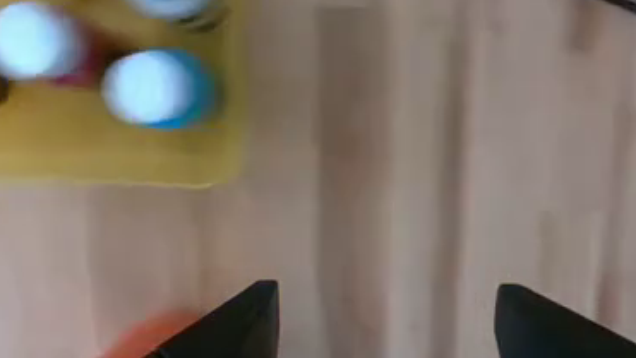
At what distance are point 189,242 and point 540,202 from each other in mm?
211

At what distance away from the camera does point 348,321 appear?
33.7 cm

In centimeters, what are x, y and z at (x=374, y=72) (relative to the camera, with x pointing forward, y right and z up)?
(31.8, 3.2, 6.0)

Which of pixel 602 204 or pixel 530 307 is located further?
pixel 602 204

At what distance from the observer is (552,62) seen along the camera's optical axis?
1.043 feet

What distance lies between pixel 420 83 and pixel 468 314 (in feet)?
0.473

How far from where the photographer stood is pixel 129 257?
0.332 metres

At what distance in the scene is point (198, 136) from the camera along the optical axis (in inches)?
12.68

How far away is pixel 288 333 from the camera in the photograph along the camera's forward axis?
1.110 feet

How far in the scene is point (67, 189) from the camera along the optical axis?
1.070 feet

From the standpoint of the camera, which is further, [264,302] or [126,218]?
[126,218]

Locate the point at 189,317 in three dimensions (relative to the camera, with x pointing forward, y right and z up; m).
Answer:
(0.333, -0.077, -0.084)

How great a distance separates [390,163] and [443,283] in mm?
81

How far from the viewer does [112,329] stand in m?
0.338

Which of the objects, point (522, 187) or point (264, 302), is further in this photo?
point (522, 187)

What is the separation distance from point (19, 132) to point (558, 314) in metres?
0.317

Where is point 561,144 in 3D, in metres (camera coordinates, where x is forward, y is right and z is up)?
(0.324, 0.144, 0.020)

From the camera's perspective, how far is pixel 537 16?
1.033 feet

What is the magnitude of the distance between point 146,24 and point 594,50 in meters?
0.252

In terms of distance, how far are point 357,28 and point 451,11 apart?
0.054m

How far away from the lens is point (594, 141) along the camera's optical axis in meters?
0.324
